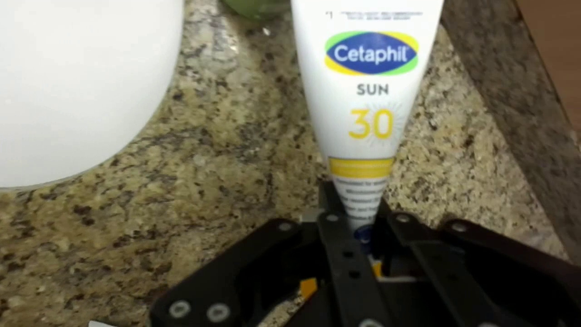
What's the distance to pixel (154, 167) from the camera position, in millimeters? About 281 millimeters from the camera.
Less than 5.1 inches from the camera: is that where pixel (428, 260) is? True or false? true
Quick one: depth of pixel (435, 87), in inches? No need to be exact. Its depth is about 12 inches.
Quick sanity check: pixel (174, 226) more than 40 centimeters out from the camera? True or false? false
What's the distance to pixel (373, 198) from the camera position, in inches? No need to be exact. I'd estimate 6 inches.
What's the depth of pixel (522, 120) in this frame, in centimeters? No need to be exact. Looks like 30 centimeters.
